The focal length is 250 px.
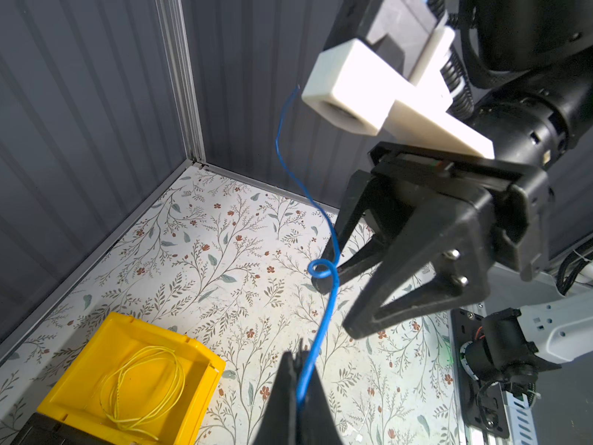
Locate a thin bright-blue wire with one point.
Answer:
(324,320)

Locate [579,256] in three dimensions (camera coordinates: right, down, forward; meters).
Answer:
(0.659, 0.075, 0.584)

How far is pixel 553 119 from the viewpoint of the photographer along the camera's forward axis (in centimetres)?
14.2

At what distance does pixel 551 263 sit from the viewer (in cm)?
64.6

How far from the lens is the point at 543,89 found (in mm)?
144

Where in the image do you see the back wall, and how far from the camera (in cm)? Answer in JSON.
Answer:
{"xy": [243, 96], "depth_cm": 59.7}

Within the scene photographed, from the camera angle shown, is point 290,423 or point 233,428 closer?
point 290,423

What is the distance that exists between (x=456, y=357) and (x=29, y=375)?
0.717m

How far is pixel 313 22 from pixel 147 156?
45.6cm

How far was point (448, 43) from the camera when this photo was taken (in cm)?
10.6

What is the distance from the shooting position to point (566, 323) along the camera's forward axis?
32.5cm

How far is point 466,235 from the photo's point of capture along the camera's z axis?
0.113 metres

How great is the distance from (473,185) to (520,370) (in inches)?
16.09

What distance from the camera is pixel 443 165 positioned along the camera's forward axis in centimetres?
13.3

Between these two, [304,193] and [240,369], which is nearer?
[240,369]

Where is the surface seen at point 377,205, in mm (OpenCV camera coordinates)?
(55, -11, 169)

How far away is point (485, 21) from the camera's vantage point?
0.438 feet

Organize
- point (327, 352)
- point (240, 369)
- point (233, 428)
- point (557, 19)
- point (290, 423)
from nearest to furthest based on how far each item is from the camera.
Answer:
point (290, 423) < point (557, 19) < point (233, 428) < point (240, 369) < point (327, 352)

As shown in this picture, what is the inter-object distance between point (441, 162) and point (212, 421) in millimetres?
436
